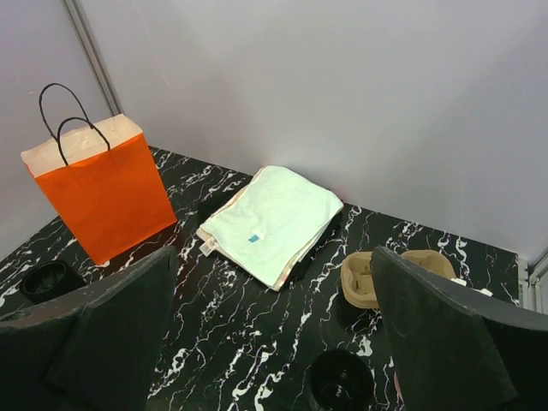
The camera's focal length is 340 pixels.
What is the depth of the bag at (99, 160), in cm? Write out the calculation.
True size ≈ 21.1 cm
Endpoints: (46, 195), (142, 133)
Size in pixels = sqrt((142 - 46)^2 + (195 - 133)^2) = 114 px
Distance from the camera = focal length * true size / size in pixels = 340 * 21.1 / 114 = 62.9 cm
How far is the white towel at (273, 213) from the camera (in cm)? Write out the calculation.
True size ≈ 27.3 cm
Endpoints: (235, 262), (302, 177)
Size in pixels = sqrt((302 - 235)^2 + (262 - 177)^2) = 108 px
Distance from the camera = focal length * true size / size in pixels = 340 * 27.3 / 108 = 85.9 cm
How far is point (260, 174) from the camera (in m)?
0.89
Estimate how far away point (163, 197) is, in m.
0.80
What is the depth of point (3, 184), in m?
0.82
